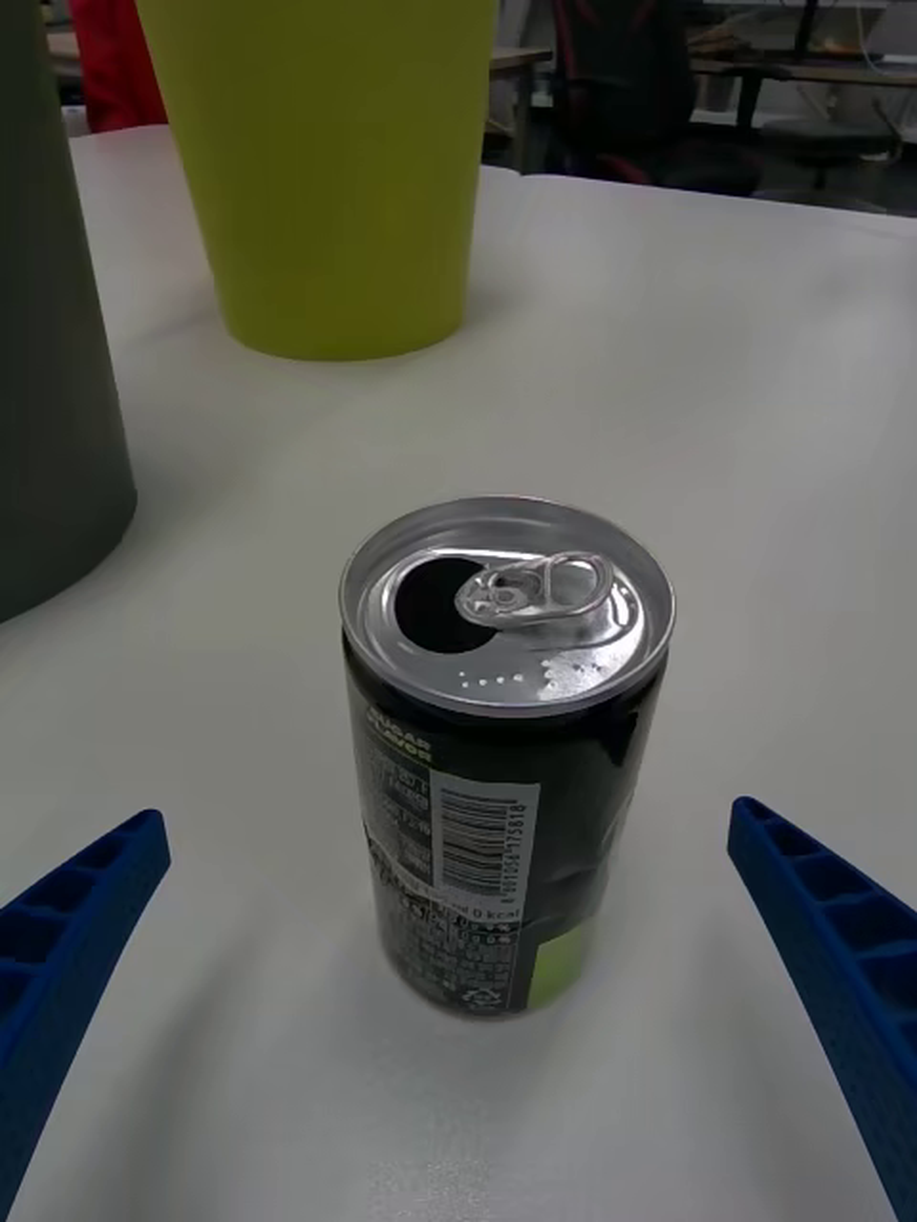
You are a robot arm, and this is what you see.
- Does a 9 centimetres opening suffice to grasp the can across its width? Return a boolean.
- true
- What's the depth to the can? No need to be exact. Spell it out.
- ten centimetres
